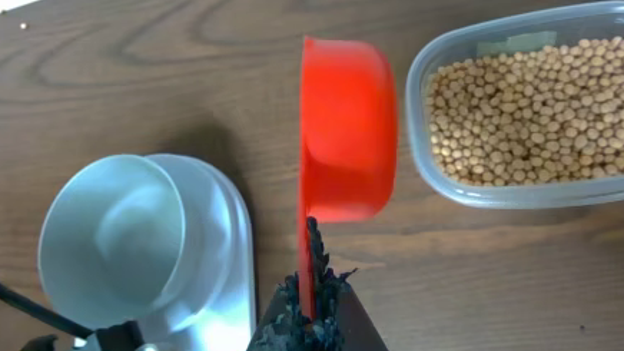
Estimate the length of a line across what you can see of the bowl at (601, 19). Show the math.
True span ≈ 12.0 cm
Edges: (547, 10), (575, 205)
Span in pixels = sqrt((575 - 547)^2 + (205 - 10)^2) = 197 px
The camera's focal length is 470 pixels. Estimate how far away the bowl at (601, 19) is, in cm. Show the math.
Depth = focal length * true span / span in pixels = 470 * 12.0 / 197 = 28.6 cm
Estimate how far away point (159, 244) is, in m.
0.368
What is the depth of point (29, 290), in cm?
42.6
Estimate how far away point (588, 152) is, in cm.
27.2
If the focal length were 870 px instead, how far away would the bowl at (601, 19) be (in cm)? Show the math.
Depth = focal length * true span / span in pixels = 870 * 12.0 / 197 = 53.0 cm
